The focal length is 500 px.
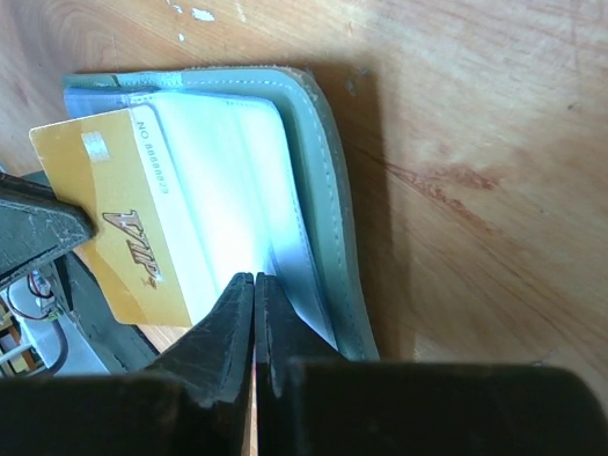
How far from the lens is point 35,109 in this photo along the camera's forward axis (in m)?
0.26

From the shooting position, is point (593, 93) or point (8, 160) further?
point (8, 160)

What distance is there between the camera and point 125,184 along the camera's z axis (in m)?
0.16

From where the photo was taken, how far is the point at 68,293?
0.38 meters

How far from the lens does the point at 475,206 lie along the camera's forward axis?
0.09 meters

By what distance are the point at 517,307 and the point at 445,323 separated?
18 millimetres

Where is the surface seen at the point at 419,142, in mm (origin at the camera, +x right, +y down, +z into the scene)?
(21, -16, 95)

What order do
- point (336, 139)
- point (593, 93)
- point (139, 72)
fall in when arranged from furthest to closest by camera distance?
1. point (139, 72)
2. point (336, 139)
3. point (593, 93)

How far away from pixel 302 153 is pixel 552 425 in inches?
3.33

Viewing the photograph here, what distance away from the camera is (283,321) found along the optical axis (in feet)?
0.33

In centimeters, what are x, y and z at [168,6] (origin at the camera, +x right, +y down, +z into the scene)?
(-3.7, -6.0, 13.1)

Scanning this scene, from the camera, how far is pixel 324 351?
88 millimetres

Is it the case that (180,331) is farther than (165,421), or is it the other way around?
(180,331)

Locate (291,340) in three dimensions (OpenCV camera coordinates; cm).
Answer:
(-0.3, 2.1, 9.1)

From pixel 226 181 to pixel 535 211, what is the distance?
3.13 inches

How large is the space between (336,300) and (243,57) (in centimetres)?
6.3

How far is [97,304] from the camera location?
1.113 feet

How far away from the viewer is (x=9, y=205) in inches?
6.60

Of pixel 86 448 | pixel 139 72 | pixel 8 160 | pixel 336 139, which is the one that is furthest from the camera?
pixel 8 160

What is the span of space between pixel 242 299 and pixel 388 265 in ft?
0.11

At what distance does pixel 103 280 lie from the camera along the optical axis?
0.650 feet

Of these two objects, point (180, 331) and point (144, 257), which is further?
point (180, 331)

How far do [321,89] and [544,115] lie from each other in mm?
44
